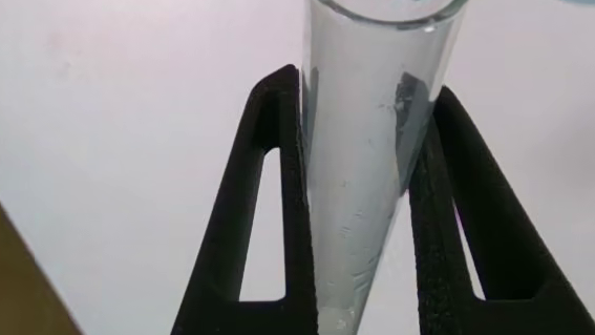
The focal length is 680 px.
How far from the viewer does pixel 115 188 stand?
43.5cm

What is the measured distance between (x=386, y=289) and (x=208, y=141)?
0.134m

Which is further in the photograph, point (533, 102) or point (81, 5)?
point (81, 5)

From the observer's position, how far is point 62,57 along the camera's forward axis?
1.327 ft

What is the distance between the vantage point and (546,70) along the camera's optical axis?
0.314 m

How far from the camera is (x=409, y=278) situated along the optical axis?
1.276ft

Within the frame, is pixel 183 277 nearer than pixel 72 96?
No

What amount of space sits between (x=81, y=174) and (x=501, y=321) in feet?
1.301

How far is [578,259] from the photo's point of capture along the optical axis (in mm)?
350

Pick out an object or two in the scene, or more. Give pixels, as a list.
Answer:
- clear test tube (382, 59)

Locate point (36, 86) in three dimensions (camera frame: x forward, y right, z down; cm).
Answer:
(42.1, -16.4, -5.1)

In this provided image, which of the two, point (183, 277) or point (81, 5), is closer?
point (81, 5)

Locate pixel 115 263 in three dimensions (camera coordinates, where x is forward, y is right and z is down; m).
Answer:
(0.464, -0.123, 0.064)

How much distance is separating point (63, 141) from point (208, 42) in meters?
0.131

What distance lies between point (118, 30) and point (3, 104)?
0.360 ft

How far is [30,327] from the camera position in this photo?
1840 millimetres

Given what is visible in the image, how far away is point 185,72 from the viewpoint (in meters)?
0.380

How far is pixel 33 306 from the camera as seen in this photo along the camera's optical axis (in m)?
1.798
